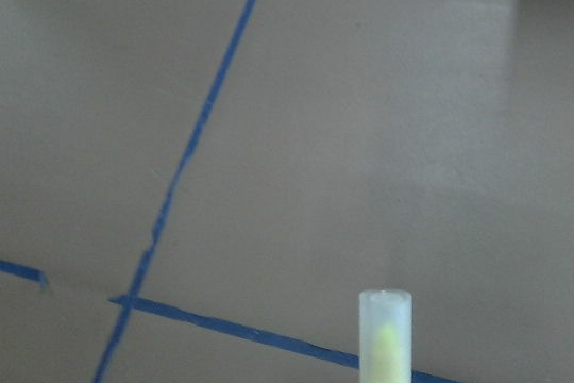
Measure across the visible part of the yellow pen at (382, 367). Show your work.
Actual span ≈ 1.5 cm
Endpoints: (359, 367), (410, 367)
Span in pixels = 410 - 359 = 51 px
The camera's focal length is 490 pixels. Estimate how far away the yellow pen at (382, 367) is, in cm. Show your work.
Distance = focal length · actual span / span in pixels = 490 · 1.5 / 51 = 14.4 cm
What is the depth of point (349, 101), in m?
0.536
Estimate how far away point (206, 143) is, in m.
0.542
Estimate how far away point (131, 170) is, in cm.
54.2
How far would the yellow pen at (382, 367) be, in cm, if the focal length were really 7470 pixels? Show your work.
Distance = focal length · actual span / span in pixels = 7470 · 1.5 / 51 = 219.7 cm
